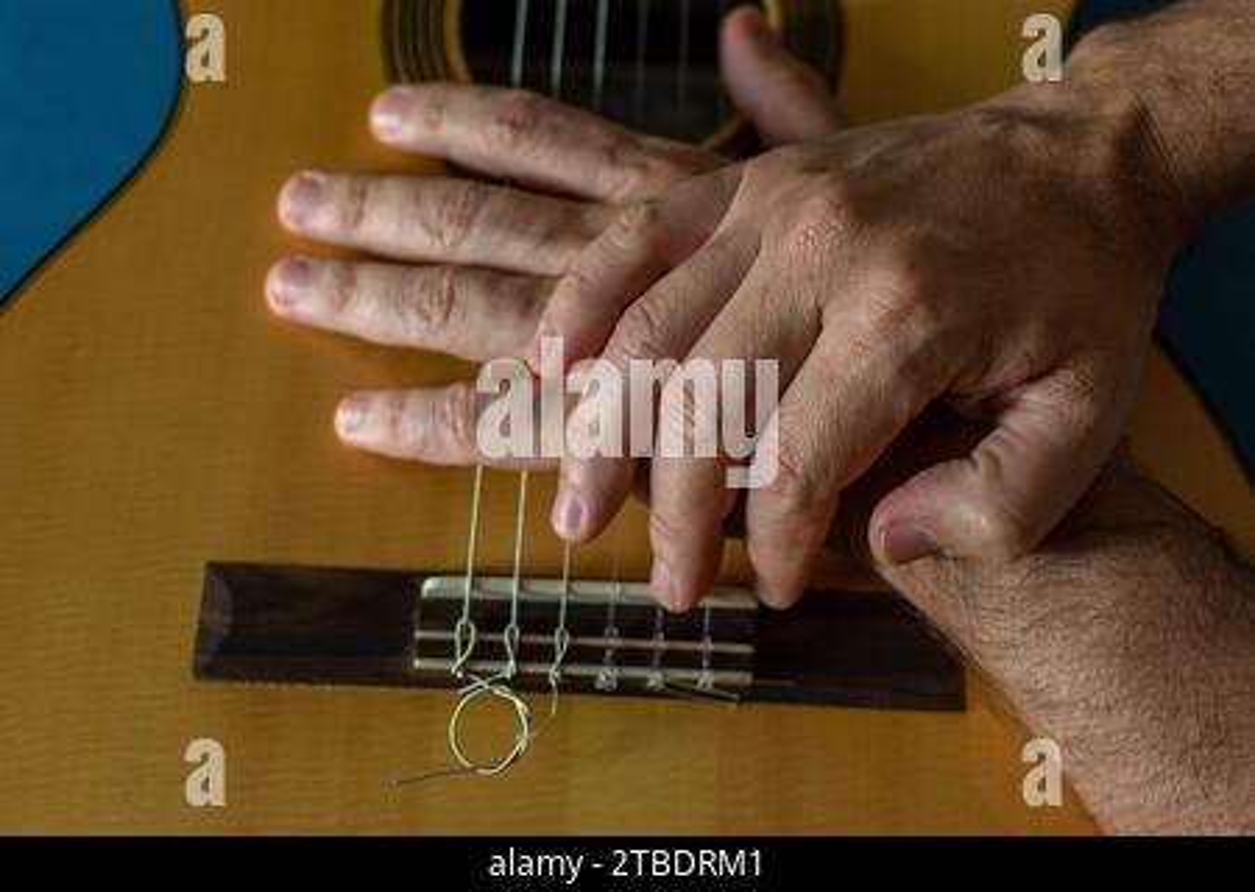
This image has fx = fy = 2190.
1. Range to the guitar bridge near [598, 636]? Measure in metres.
0.546
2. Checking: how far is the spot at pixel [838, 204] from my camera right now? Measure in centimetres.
52.2
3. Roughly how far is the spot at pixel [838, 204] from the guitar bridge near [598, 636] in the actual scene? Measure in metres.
0.122
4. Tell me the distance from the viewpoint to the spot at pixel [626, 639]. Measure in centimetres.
54.6
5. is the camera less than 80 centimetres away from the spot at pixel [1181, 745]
yes
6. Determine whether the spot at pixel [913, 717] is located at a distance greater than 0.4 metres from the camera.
yes
